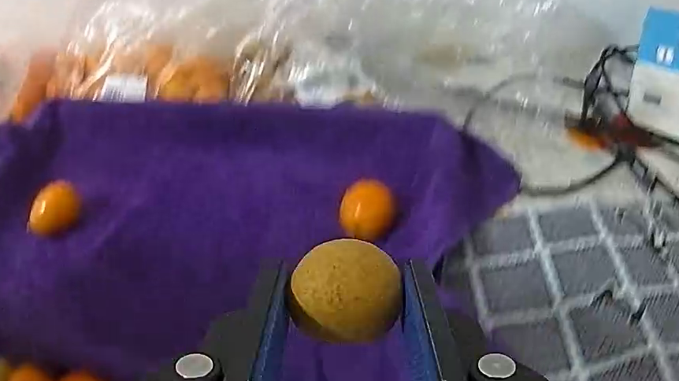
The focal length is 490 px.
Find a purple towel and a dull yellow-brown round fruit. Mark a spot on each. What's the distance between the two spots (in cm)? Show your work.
Purple towel: pixel (193, 196), depth ≈ 32.0 cm
Dull yellow-brown round fruit: pixel (346, 288), depth ≈ 10.4 cm
Difference across the image ≈ 10.3 cm
Depth difference = 32.0 − 10.4 = 21.6 cm
Distance = √(difference across the image² + depth difference²) = √(10.3² + 21.6²) = 23.9 cm
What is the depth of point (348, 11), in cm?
38.0
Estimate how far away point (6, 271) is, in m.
0.270
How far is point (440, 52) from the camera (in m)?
0.395
